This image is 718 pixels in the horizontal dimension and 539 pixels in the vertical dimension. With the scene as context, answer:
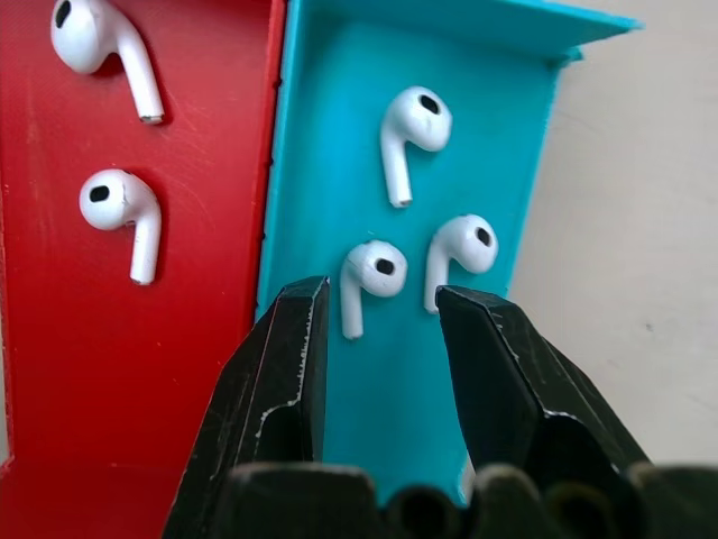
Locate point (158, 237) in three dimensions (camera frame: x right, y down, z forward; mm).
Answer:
(-53, -8, 120)

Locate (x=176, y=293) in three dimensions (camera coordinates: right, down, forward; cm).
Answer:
(-5.1, 0.7, 12.6)

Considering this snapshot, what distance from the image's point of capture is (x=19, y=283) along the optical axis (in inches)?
4.81

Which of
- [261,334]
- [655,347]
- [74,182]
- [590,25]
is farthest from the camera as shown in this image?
[655,347]

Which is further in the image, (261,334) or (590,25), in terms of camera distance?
(590,25)

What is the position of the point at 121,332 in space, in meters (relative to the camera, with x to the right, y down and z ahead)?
(-0.068, 0.019, 0.128)

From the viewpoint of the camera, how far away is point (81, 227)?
0.393 ft

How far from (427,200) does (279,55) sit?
5.5cm

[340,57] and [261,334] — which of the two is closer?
[261,334]

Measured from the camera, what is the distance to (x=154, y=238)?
0.119 m

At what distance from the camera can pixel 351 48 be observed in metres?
0.115

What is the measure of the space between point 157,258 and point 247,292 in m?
0.027

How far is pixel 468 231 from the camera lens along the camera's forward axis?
0.120 meters

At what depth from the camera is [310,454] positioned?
62 millimetres

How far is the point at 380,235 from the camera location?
0.415 ft

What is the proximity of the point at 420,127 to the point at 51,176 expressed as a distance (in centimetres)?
9.8

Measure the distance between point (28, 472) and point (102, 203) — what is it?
90 millimetres

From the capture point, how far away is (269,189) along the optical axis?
97mm

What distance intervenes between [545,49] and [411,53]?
3.5 centimetres

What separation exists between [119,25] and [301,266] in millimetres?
74

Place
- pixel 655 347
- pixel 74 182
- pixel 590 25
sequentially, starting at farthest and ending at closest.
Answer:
pixel 655 347, pixel 74 182, pixel 590 25

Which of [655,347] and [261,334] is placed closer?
[261,334]

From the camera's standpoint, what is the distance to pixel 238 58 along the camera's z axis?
113 millimetres
